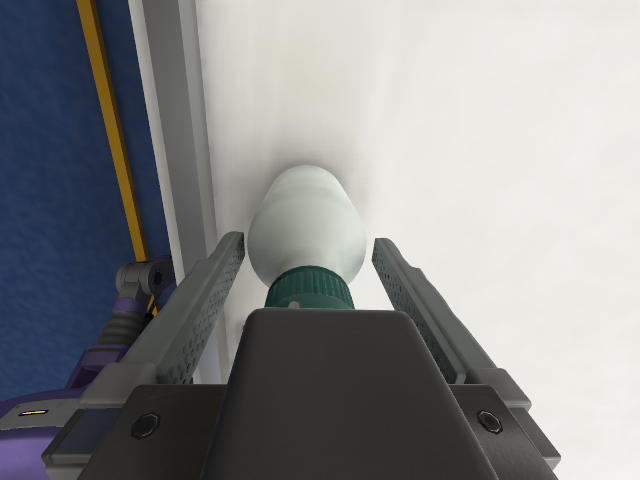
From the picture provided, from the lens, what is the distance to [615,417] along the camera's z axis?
372 millimetres

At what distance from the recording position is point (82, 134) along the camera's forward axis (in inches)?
39.42

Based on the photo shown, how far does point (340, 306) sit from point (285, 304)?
0.015 meters

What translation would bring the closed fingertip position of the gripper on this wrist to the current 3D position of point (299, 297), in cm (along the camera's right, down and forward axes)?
(0.1, 1.2, -9.3)

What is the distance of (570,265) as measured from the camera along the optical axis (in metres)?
0.268

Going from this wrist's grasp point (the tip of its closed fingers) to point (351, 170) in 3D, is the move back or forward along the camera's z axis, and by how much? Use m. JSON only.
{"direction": "forward", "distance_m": 0.052}

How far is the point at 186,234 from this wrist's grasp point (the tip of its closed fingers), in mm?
105

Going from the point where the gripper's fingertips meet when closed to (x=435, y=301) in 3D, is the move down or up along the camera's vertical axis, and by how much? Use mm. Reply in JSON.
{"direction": "down", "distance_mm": 21}

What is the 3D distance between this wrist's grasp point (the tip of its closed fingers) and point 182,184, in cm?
10.5

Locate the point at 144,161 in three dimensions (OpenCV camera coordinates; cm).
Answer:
(-69.3, -31.0, 104.9)

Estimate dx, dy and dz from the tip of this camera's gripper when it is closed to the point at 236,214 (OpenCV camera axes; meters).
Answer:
(-0.066, -0.026, 0.063)

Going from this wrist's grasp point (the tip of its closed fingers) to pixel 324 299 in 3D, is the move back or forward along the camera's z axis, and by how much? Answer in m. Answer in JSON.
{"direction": "back", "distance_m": 0.094}

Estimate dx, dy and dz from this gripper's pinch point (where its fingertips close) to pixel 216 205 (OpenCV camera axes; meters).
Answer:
(-0.082, -0.034, 0.059)

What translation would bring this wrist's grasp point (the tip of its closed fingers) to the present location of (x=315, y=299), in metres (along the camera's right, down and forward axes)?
(0.005, 0.012, -0.094)

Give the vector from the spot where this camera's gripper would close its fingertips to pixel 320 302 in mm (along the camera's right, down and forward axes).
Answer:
(7, 13, -95)

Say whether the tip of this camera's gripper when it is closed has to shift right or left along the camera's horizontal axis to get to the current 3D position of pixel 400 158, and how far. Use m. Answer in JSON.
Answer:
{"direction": "right", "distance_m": 0.073}

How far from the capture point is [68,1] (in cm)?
84.8

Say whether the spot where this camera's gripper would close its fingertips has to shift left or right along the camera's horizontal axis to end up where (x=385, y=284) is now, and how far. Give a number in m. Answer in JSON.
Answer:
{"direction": "right", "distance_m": 0.041}
